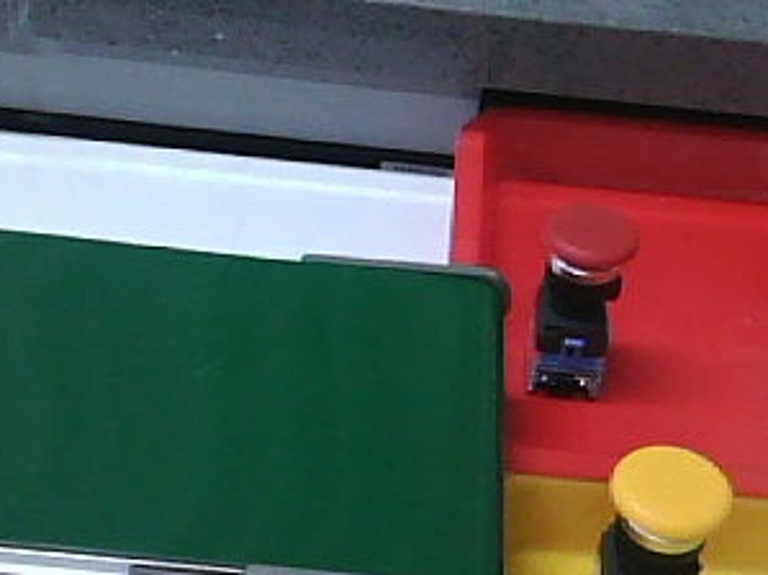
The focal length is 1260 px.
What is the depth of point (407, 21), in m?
0.589
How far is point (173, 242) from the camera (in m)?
0.599
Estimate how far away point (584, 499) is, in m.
0.460
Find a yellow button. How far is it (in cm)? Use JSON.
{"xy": [669, 494], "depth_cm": 39.1}
